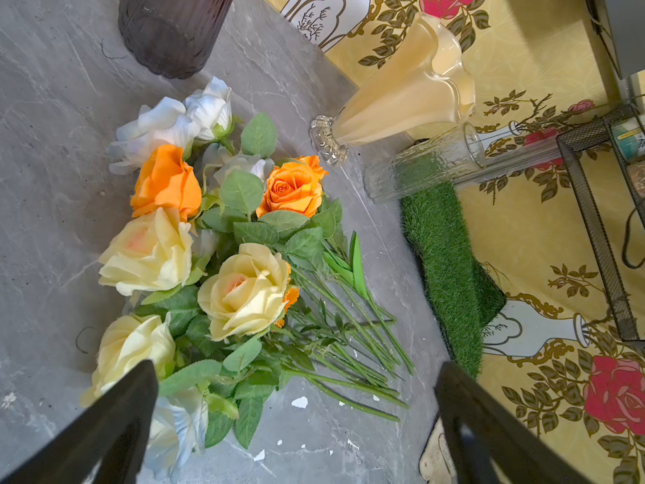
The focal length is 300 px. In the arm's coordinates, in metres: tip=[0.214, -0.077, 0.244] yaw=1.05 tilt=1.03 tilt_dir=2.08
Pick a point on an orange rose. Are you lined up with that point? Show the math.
Orange rose: pixel (166, 186)
Where the gripper would land, going straight down: (141, 350)
Gap right in the image ≈ 0.000 m
Gap up in the image ≈ 0.120 m
Image right, in the arm's axes = (cos(yaw), sin(yaw)) = (cos(1.05), sin(1.05)) = (0.498, 0.867)
Image up, in the arm's axes = (-sin(yaw), cos(yaw)) = (-0.867, 0.498)
Move = gap right × image right + gap up × image up = 0.000 × (0.498, 0.867) + 0.120 × (-0.867, 0.498) = (-0.104, 0.060) m
Target = tip + move = (0.214, -0.077) + (-0.104, 0.060) = (0.110, -0.017) m
Length of the move = √((-0.104)² + 0.060²) = 0.120 m
Lined up (within 0.02 m)? 0.120 ≥ 0.02, so no
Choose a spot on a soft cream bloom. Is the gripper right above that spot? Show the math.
Soft cream bloom: pixel (145, 260)
Where the gripper would land, going straight down: (141, 350)
Gap right in the image ≈ -0.009 m
Gap up in the image ≈ 0.058 m
Image right, in the arm's axes = (cos(yaw), sin(yaw)) = (cos(1.05), sin(1.05)) = (0.498, 0.867)
Image up, in the arm's axes = (-sin(yaw), cos(yaw)) = (-0.867, 0.498)
Move = gap right × image right + gap up × image up = -0.009 × (0.498, 0.867) + 0.058 × (-0.867, 0.498) = (-0.055, 0.021) m
Target = tip + move = (0.214, -0.077) + (-0.055, 0.021) = (0.159, -0.056) m
Length of the move = √((-0.055)² + 0.021²) = 0.059 m
Lined up (within 0.02 m)? 0.059 ≥ 0.02, so no
